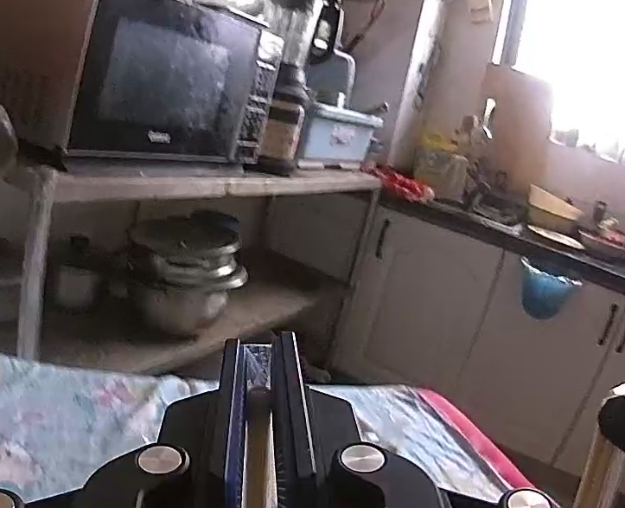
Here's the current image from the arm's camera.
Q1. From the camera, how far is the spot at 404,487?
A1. Depth: 2.9 inches.

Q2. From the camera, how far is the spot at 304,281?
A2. Depth: 64.5 inches.

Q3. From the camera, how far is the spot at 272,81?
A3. Depth: 40.4 inches.

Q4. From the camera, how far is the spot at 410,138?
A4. Depth: 79.7 inches.

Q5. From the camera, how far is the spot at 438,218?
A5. Depth: 62.5 inches.

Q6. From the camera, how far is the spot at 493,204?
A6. Depth: 75.2 inches.

